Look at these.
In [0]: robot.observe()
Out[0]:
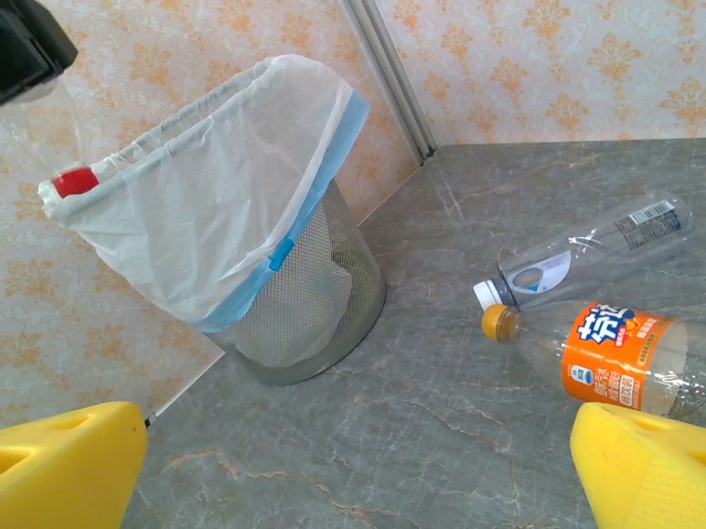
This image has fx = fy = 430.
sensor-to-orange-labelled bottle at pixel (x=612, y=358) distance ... 26.1 centimeters.
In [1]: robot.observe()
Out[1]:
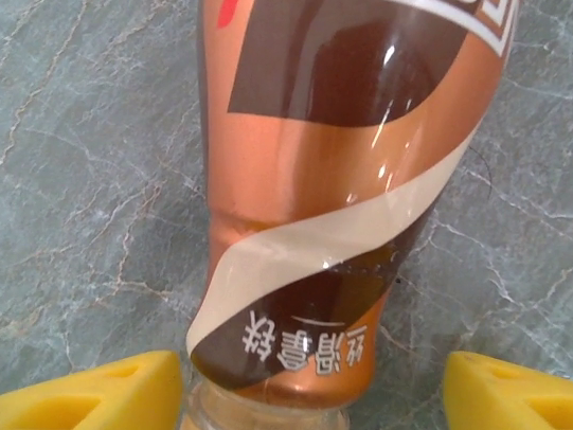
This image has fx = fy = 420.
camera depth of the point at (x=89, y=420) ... 6.4 centimeters.
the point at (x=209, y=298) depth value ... 7.4 centimeters.
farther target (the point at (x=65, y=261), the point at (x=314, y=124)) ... The point at (x=65, y=261).
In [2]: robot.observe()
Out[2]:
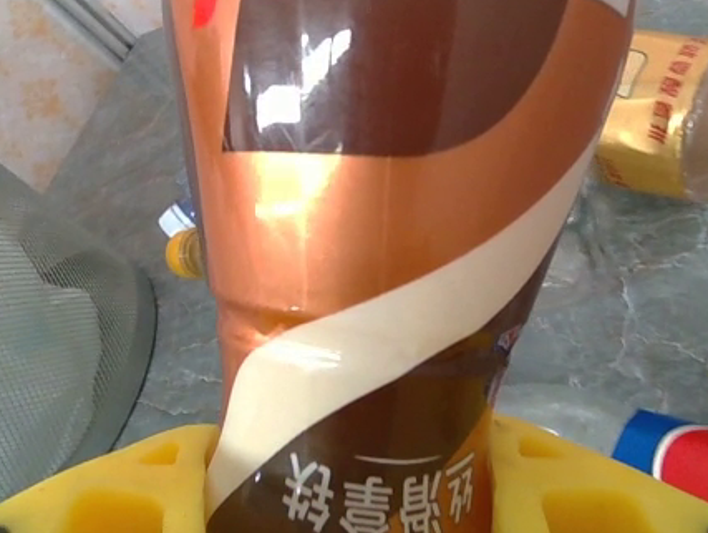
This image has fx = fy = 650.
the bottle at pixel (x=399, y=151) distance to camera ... 6.1 centimeters.
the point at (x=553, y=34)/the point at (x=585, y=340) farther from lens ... The point at (x=585, y=340).
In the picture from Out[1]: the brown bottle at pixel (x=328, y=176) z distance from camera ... 6.1 centimeters.
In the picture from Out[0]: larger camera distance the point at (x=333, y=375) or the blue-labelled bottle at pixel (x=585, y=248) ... The point at (x=333, y=375).
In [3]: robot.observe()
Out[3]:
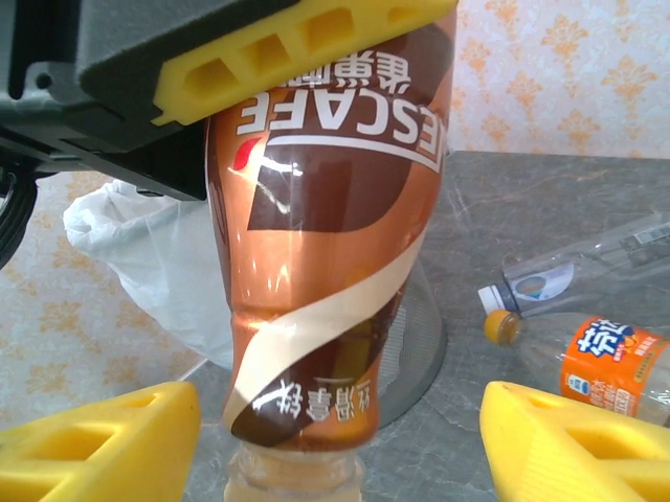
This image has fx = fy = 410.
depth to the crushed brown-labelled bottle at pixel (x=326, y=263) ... 7.0 centimeters.
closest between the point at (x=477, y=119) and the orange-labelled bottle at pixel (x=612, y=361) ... The orange-labelled bottle at pixel (x=612, y=361).
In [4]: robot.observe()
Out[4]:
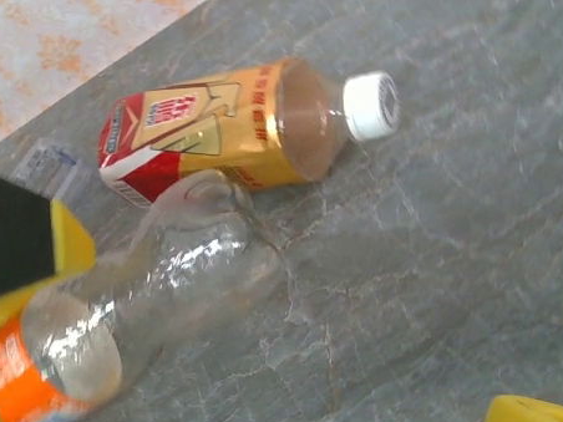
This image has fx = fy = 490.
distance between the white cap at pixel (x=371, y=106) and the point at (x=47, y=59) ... 44.1 centimeters.
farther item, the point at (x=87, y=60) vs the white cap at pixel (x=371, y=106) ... The point at (x=87, y=60).
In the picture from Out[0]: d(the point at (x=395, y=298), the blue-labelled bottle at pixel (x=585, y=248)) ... 21.8 centimeters.
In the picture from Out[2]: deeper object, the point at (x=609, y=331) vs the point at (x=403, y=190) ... The point at (x=609, y=331).
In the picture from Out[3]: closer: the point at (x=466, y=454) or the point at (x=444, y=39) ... The point at (x=444, y=39).
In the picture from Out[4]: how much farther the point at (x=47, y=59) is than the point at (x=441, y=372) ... 33.5 centimeters.
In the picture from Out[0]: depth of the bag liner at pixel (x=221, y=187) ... 33.8 centimeters.
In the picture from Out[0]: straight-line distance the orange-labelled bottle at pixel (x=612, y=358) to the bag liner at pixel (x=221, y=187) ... 29.8 centimeters.
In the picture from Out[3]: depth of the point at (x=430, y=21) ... 7.5 centimeters.
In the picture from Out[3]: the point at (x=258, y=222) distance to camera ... 7.4 centimeters.
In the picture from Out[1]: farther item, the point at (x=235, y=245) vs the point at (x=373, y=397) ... The point at (x=373, y=397).
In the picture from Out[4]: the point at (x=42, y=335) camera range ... 22.6 centimeters.
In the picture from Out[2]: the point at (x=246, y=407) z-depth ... 7.4 centimeters.
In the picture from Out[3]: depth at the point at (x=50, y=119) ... 7.1 centimeters.
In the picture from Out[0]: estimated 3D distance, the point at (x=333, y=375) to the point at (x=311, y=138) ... 24.7 centimeters.
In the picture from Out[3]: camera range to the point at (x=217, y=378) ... 56.1 centimeters.
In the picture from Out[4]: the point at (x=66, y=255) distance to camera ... 21.0 centimeters.
